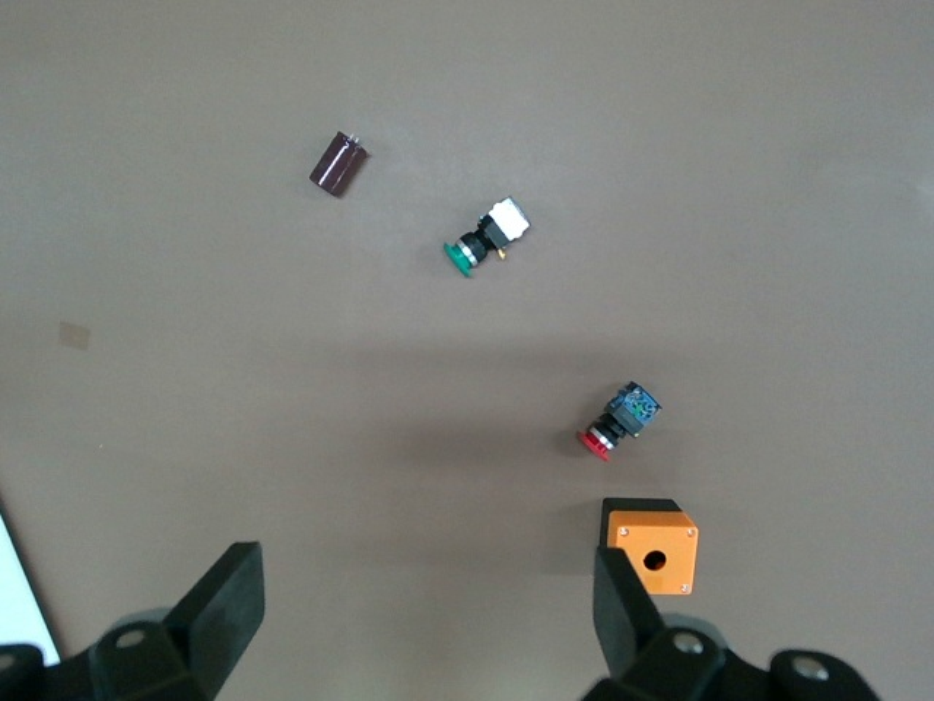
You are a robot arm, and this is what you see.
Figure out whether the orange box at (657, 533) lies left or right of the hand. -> right
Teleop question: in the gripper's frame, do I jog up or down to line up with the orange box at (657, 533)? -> down
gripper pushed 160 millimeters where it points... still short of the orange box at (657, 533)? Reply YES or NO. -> YES
